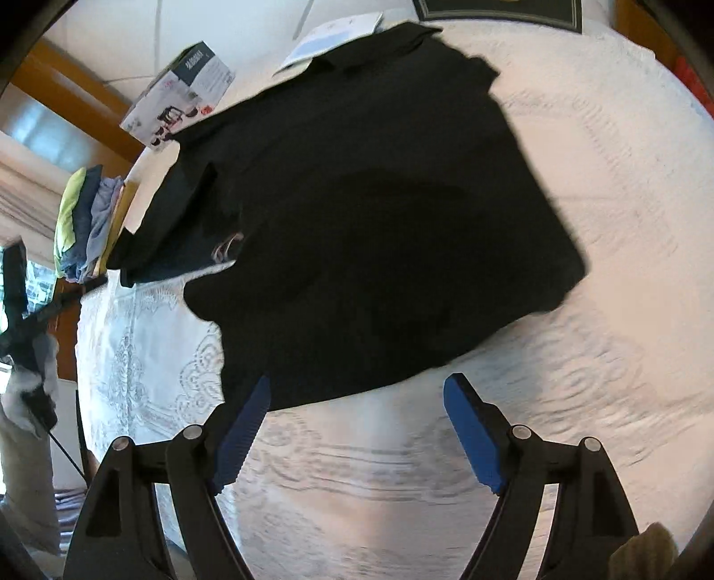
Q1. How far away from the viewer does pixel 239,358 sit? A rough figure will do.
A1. 0.18 m

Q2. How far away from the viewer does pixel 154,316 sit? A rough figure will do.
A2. 0.25 m

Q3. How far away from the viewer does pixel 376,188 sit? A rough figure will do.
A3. 0.17 m

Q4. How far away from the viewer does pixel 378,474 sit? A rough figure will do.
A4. 0.13 m

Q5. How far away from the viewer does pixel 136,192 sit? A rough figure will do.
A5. 0.42 m

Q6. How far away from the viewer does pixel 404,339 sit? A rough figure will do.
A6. 0.14 m

